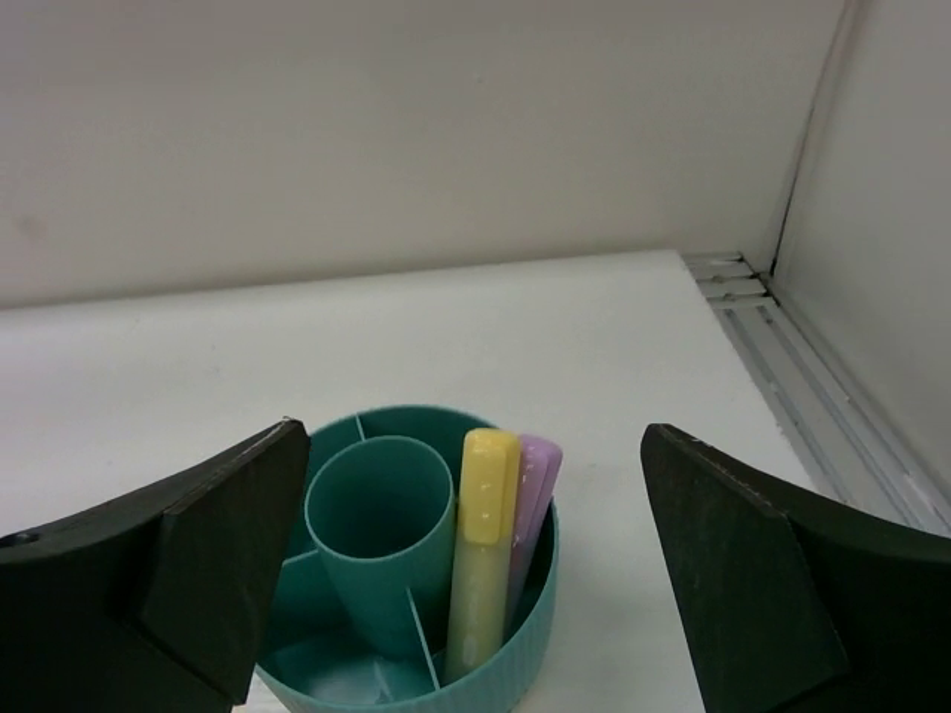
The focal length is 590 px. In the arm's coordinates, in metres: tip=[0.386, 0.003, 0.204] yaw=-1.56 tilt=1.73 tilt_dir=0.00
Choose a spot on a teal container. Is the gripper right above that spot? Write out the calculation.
Teal container: at (523, 643)
Going straight down, the gripper lands at: (495, 659)
Error right in the picture ≈ 0.012 m
Error up in the picture ≈ -0.001 m
Picture right, in the arm's axes = (cos(yaw), sin(yaw)) = (cos(-1.56), sin(-1.56)) = (0.011, -1.000)
Picture up, in the arm's axes = (-sin(yaw), cos(yaw)) = (1.000, 0.011)
Move = error right × picture right + error up × picture up = 0.012 × (0.011, -1.000) + (-0.001) × (1.000, 0.011) = (-0.001, -0.012) m
New position = tip + move = (0.386, 0.003) + (-0.001, -0.012) = (0.385, -0.009) m
Length of the move = √((-0.001)² + (-0.012)²) = 0.012 m
Lined up (within 0.02 m)? 0.012 < 0.02, so yes
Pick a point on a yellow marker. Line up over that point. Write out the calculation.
Yellow marker: at (482, 553)
Going straight down, the gripper lands at: (495, 659)
Error right in the picture ≈ -0.003 m
Error up in the picture ≈ 0.026 m
Picture right, in the arm's axes = (cos(yaw), sin(yaw)) = (cos(-1.56), sin(-1.56)) = (0.011, -1.000)
Picture up, in the arm's axes = (-sin(yaw), cos(yaw)) = (1.000, 0.011)
Move = error right × picture right + error up × picture up = -0.003 × (0.011, -1.000) + 0.026 × (1.000, 0.011) = (0.026, 0.003) m
New position = tip + move = (0.386, 0.003) + (0.026, 0.003) = (0.412, 0.006) m
Length of the move = √(0.026² + 0.003²) = 0.026 m
Lined up before the move (within 0.02 m)? 0.026 ≥ 0.02, so no
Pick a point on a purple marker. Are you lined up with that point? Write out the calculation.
Purple marker: at (532, 484)
Going straight down, the gripper lands at: (495, 659)
Error right in the picture ≈ 0.019 m
Error up in the picture ≈ 0.051 m
Picture right, in the arm's axes = (cos(yaw), sin(yaw)) = (cos(-1.56), sin(-1.56)) = (0.011, -1.000)
Picture up, in the arm's axes = (-sin(yaw), cos(yaw)) = (1.000, 0.011)
Move = error right × picture right + error up × picture up = 0.019 × (0.011, -1.000) + 0.051 × (1.000, 0.011) = (0.051, -0.018) m
New position = tip + move = (0.386, 0.003) + (0.051, -0.018) = (0.437, -0.015) m
Length of the move = √(0.051² + (-0.018)²) = 0.054 m
Lined up (within 0.02 m)? 0.054 ≥ 0.02, so no
